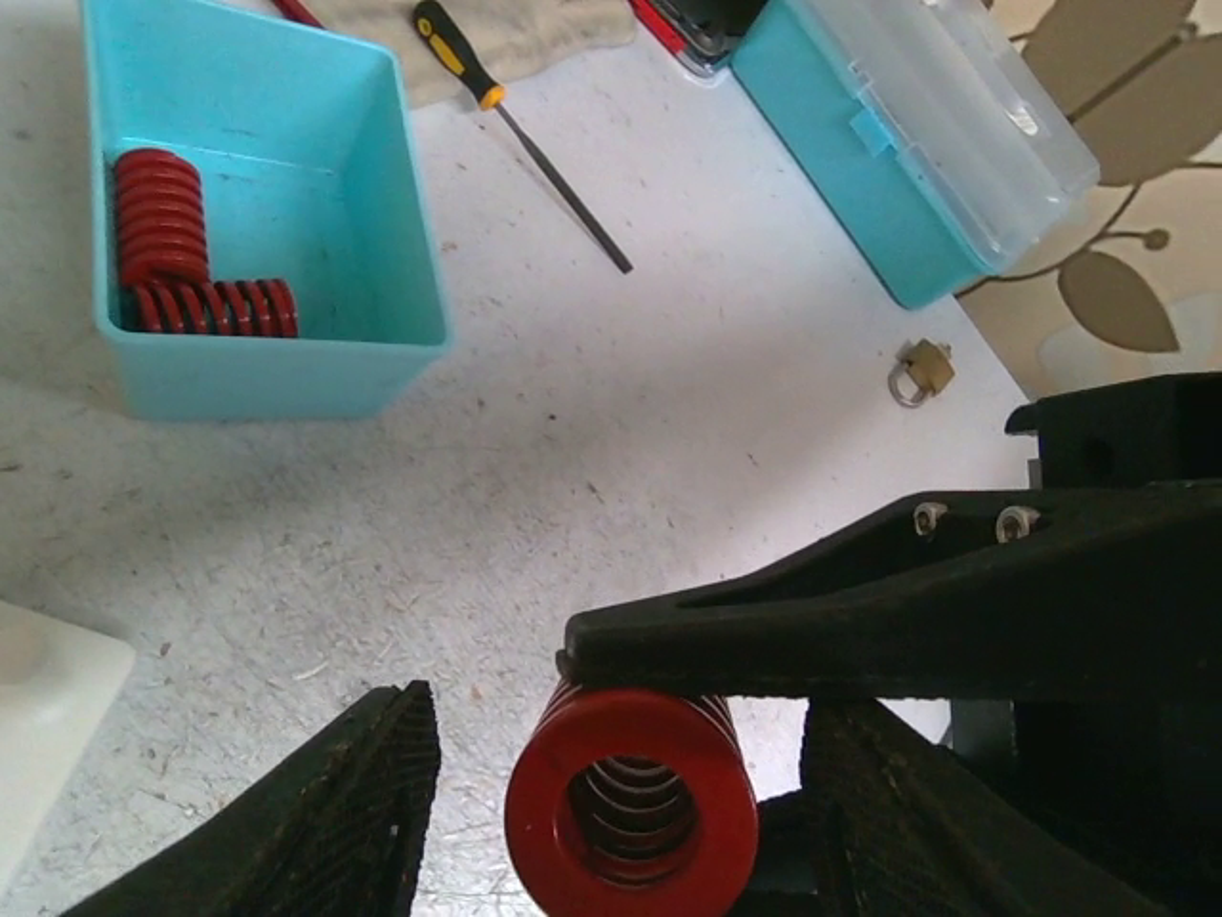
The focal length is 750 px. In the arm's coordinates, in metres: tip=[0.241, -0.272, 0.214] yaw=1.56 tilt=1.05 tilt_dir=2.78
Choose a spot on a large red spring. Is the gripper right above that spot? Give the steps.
Large red spring: at (631, 801)
Going straight down, the gripper lands at: (628, 729)
Gap right in the image ≈ 0.002 m
Gap up in the image ≈ -0.008 m
Image right, in the arm's axes = (cos(yaw), sin(yaw)) = (cos(1.56), sin(1.56)) = (0.011, 1.000)
Image up, in the arm's axes = (-sin(yaw), cos(yaw)) = (-1.000, 0.011)
Move = gap right × image right + gap up × image up = 0.002 × (0.011, 1.000) + (-0.008) × (-1.000, 0.011) = (0.008, 0.002) m
New position = tip + move = (0.241, -0.272) + (0.008, 0.002) = (0.249, -0.270) m
Distance to move = √(0.008² + 0.002²) = 0.008 m
Lined up (within 0.02 m)? 0.008 < 0.02, so yes
